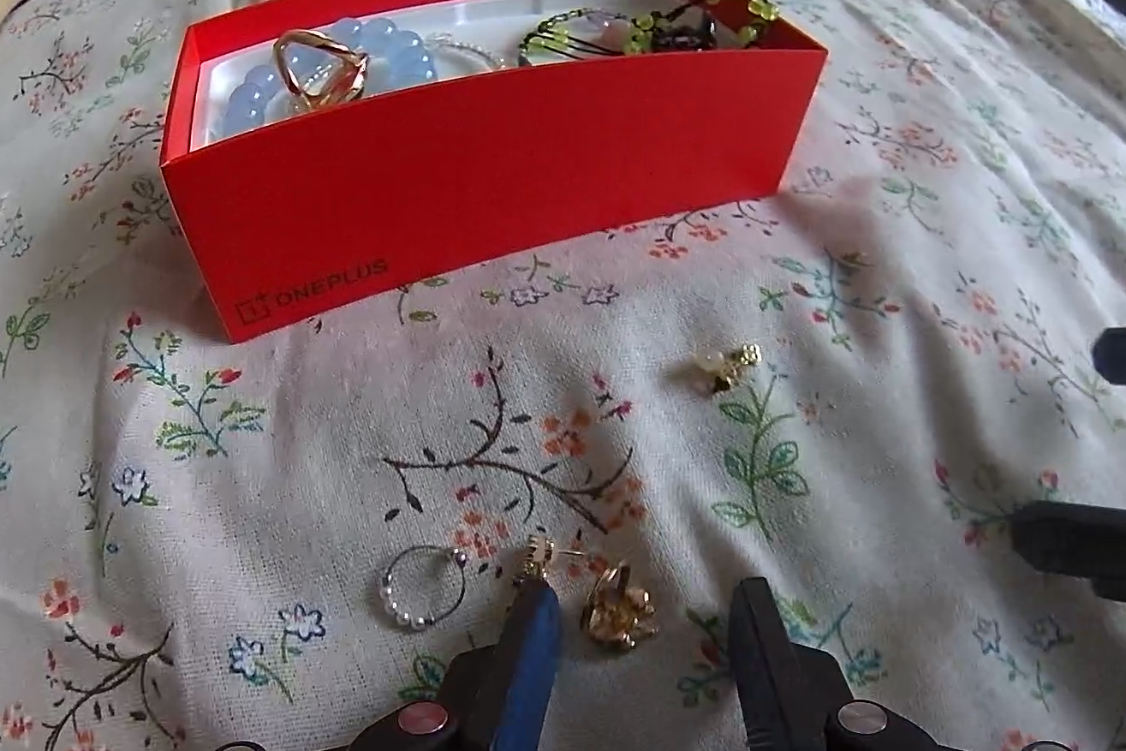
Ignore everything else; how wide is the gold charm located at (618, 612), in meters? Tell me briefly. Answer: That'd be about 0.014 m.
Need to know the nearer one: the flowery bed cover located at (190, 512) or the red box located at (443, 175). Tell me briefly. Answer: The flowery bed cover, it seems.
